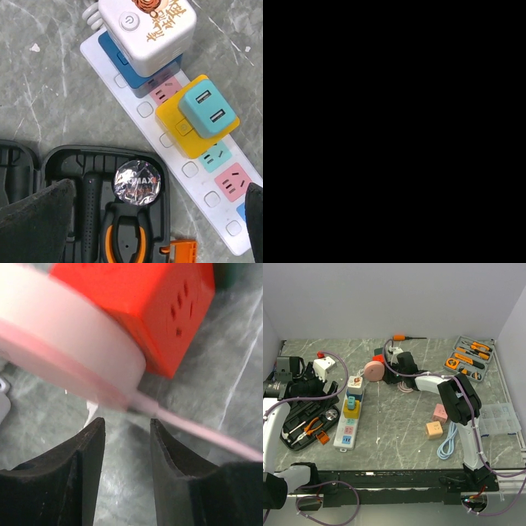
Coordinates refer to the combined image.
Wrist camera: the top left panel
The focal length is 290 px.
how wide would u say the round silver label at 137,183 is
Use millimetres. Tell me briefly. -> roughly 54 millimeters
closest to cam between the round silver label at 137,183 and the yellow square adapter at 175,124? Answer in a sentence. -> I'd say the yellow square adapter.
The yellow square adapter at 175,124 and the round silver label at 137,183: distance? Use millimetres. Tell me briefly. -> Somewhere around 96 millimeters.
